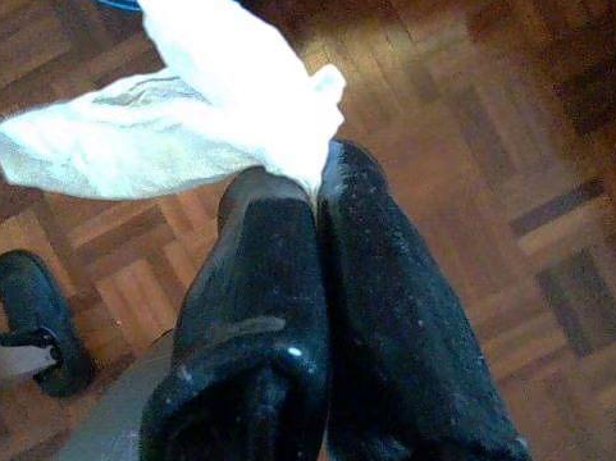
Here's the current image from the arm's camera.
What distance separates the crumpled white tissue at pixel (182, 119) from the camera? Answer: 8.1 centimeters
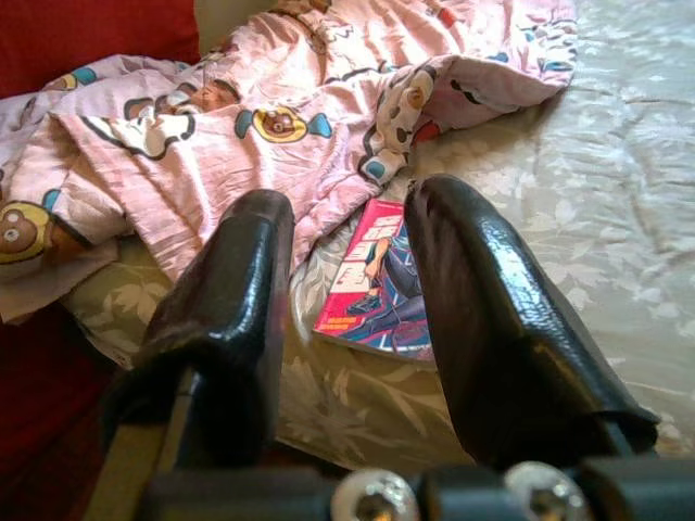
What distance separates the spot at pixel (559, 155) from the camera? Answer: 61.8 centimeters
